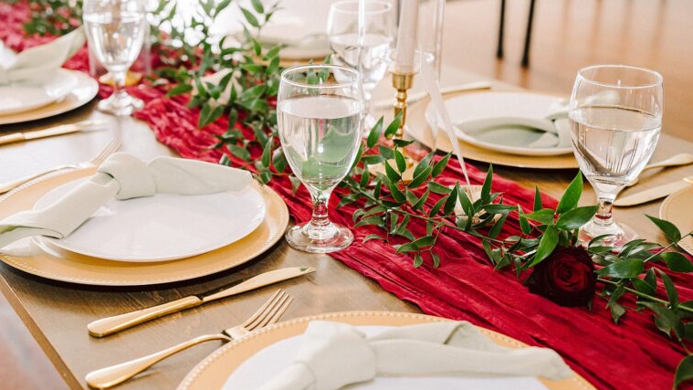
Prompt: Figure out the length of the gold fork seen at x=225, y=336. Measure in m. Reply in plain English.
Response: Best guess, 0.21 metres.

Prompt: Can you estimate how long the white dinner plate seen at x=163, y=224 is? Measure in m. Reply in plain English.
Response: Looks like 0.24 metres.

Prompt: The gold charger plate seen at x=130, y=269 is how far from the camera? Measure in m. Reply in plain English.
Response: Around 1.39 metres.

